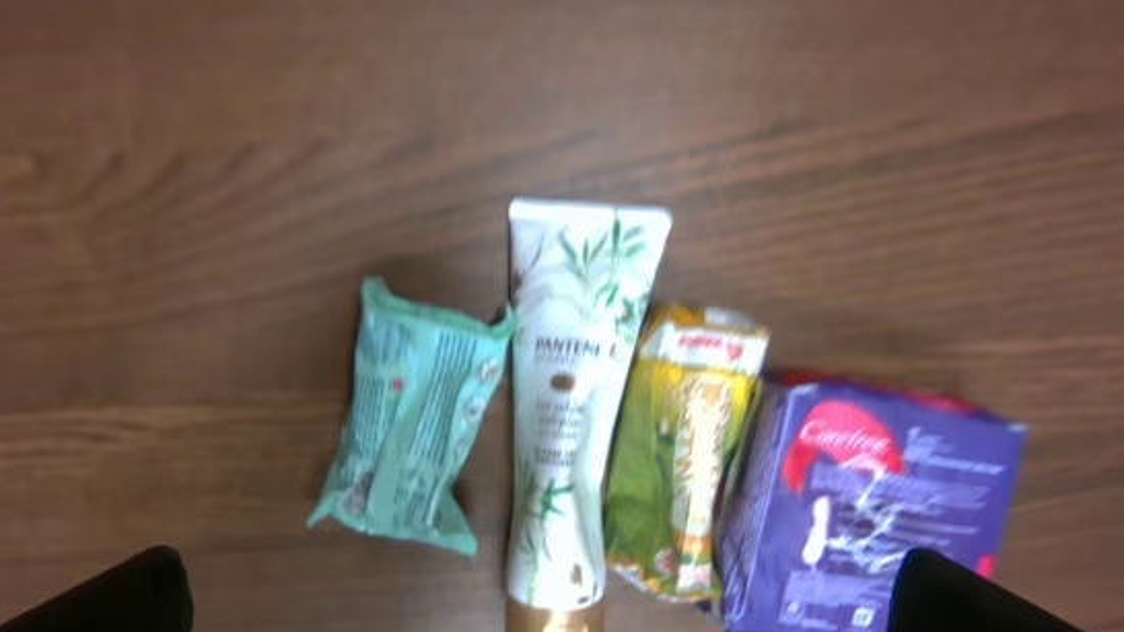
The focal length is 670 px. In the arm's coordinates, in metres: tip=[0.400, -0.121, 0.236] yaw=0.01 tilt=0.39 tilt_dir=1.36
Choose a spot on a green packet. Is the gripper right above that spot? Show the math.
Green packet: at (431, 355)
Spot straight below the gripper: (484, 386)
Gap right in the picture ≈ -0.024 m
Gap up in the picture ≈ 0.014 m
Picture right, in the arm's axes = (cos(yaw), sin(yaw)) = (cos(0.01), sin(0.01)) = (1.000, 0.010)
Picture up, in the arm's axes = (-sin(yaw), cos(yaw)) = (-0.010, 1.000)
Move = gap right × picture right + gap up × picture up = -0.024 × (1.000, 0.010) + 0.014 × (-0.010, 1.000) = (-0.024, 0.014) m
Target = tip + move = (0.400, -0.121) + (-0.024, 0.014) = (0.376, -0.107) m
Length of the move = √((-0.024)² + 0.014²) = 0.028 m
Lined up (within 0.02 m)? 0.028 ≥ 0.02, so no
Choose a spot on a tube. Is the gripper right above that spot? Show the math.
Tube: at (587, 246)
Spot straight below the gripper: (484, 386)
Gap right in the picture ≈ 0.049 m
Gap up in the picture ≈ 0.065 m
Picture right, in the arm's axes = (cos(yaw), sin(yaw)) = (cos(0.01), sin(0.01)) = (1.000, 0.010)
Picture up, in the arm's axes = (-sin(yaw), cos(yaw)) = (-0.010, 1.000)
Move = gap right × picture right + gap up × picture up = 0.049 × (1.000, 0.010) + 0.065 × (-0.010, 1.000) = (0.048, 0.065) m
Target = tip + move = (0.400, -0.121) + (0.048, 0.065) = (0.448, -0.056) m
Length of the move = √(0.048² + 0.065²) = 0.081 m
Lined up (within 0.02 m)? 0.081 ≥ 0.02, so no
